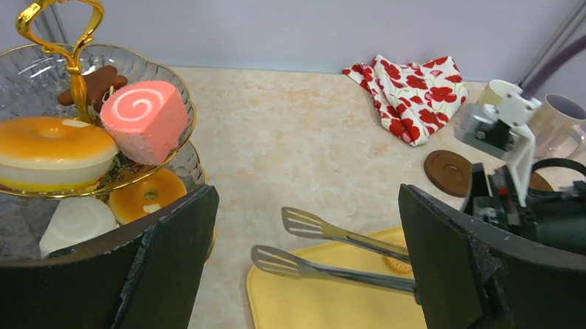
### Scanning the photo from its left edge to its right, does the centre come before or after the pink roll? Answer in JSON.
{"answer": "after"}

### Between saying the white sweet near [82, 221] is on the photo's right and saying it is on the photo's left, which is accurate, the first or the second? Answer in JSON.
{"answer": "the second"}

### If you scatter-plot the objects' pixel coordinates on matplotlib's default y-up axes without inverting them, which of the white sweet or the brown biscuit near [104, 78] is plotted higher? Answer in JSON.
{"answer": "the white sweet"}

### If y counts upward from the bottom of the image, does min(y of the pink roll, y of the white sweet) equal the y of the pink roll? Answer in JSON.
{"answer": "no"}

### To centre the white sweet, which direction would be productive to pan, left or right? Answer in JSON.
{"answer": "left"}

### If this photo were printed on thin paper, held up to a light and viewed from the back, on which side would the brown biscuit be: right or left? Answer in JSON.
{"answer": "right"}

